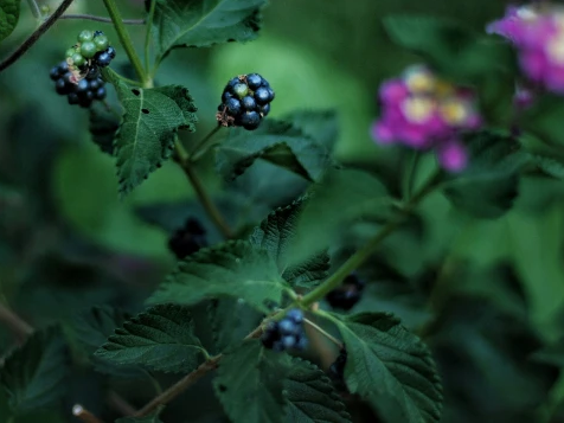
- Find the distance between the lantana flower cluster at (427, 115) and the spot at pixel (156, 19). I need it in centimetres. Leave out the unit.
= 15.4
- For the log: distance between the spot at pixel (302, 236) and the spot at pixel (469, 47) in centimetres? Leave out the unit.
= 11.8
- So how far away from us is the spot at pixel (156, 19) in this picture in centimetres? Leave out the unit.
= 20.9
